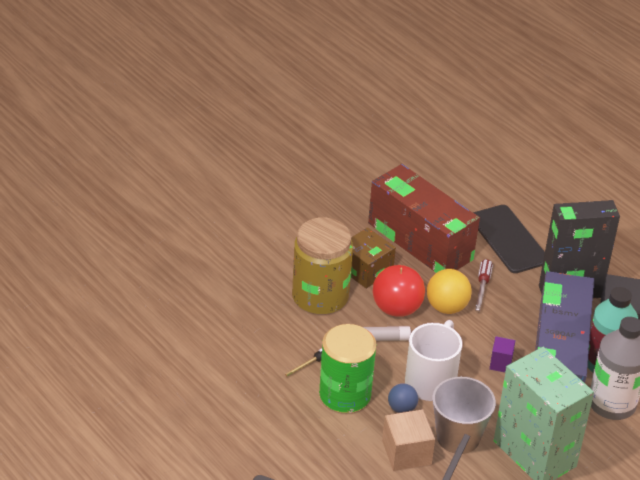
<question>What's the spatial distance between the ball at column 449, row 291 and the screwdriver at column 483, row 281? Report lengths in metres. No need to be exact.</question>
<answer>0.1 m.</answer>
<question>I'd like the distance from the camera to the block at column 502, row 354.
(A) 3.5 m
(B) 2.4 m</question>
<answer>(B) 2.4 m</answer>
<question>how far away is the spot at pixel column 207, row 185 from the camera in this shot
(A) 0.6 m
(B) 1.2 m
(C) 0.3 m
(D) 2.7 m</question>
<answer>(D) 2.7 m</answer>
